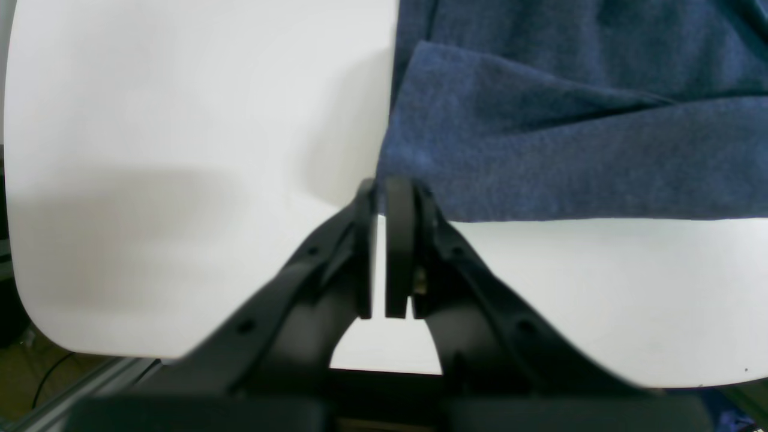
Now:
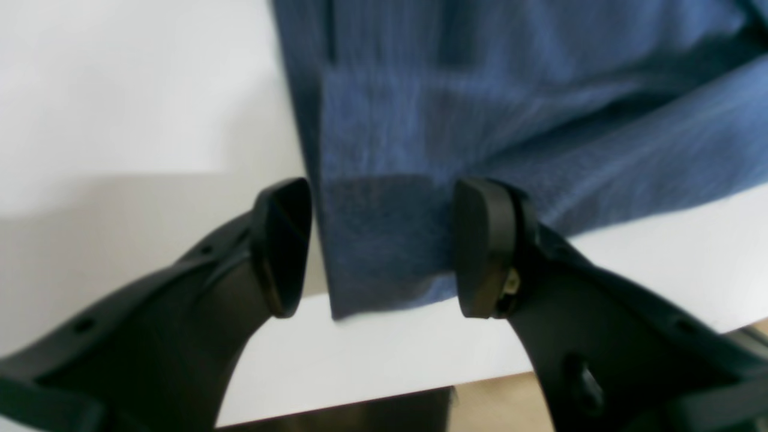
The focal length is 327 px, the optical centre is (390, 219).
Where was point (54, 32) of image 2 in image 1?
[352, 110]
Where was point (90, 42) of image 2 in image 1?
[368, 116]
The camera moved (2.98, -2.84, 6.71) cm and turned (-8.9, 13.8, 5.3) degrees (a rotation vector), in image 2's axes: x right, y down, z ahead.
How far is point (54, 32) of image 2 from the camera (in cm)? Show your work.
In image 1: (352, 110)
Lens distortion: too large to triangulate
Depth by eye ≈ 9.4 cm
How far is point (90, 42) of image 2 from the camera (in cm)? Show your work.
In image 1: (368, 116)
Lens distortion: small
Without the rotation = (368, 116) rotated by (8.9, -13.8, -5.3) degrees = (268, 56)
Shift in x = 268 − 90 = 178 px
Pixels from centre = 268 − 390 = -122 px
Depth = (focal length × move right − pixels from centre × move ahead) / shift = (327 × 2.98 − (-122) × 6.71) / 178 = (974.46 − (-818.62)) / 178 = 1793.08 / 178 = 10.1 cm
